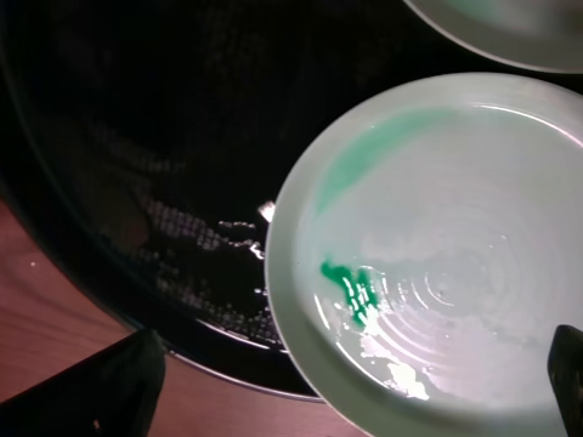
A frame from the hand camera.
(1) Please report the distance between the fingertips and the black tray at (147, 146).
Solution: Looks like 17.3 cm.
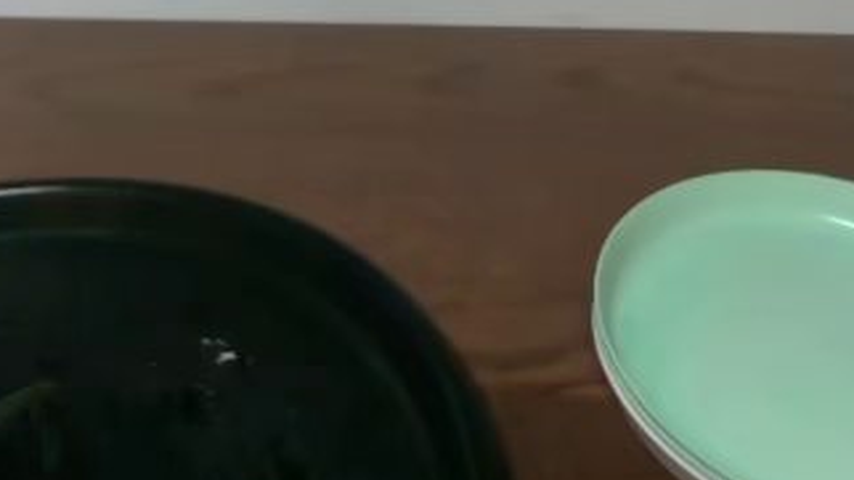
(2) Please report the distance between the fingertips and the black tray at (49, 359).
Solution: Looks like 28.4 cm.
